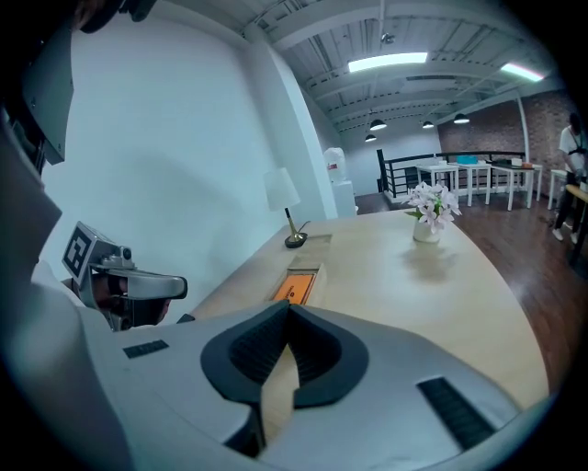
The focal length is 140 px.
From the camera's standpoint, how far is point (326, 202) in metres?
1.30

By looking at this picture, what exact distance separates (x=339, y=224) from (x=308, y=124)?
1075 mm

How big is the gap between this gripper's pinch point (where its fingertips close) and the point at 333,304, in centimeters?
28.7

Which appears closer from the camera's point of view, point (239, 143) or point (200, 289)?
point (200, 289)

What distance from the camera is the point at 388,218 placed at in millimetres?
652

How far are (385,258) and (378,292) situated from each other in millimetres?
152

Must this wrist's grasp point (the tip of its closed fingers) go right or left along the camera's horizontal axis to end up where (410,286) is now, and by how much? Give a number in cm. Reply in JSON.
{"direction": "right", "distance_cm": 31.0}

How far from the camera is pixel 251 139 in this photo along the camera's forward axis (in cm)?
83.7

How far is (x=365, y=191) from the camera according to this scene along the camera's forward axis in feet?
15.93

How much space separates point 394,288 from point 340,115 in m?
5.39

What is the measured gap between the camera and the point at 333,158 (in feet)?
5.21

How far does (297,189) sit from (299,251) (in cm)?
85.4

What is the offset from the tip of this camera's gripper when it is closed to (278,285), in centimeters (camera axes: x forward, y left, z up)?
(26.2, 3.2, -9.0)

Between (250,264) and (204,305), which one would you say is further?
(250,264)

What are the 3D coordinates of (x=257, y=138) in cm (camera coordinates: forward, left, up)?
(89.5, 26.1, 70.7)

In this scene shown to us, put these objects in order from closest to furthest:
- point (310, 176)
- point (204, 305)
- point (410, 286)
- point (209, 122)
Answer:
point (410, 286) → point (204, 305) → point (209, 122) → point (310, 176)

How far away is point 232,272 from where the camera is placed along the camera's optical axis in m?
0.66

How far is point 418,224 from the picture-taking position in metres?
0.40

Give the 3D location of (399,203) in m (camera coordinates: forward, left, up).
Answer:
(2.660, -2.405, 0.680)

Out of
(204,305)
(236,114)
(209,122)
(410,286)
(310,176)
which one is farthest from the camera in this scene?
(310,176)

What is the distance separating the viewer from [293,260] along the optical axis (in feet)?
1.49

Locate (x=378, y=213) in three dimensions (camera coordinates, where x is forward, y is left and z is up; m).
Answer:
(0.746, -0.506, 0.118)

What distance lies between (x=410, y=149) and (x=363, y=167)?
1.87 metres

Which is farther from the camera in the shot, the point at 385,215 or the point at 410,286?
the point at 385,215

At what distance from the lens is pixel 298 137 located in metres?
1.01

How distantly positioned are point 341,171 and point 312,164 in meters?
0.76

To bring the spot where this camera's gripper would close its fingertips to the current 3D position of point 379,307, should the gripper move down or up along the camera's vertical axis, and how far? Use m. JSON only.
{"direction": "down", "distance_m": 0.122}
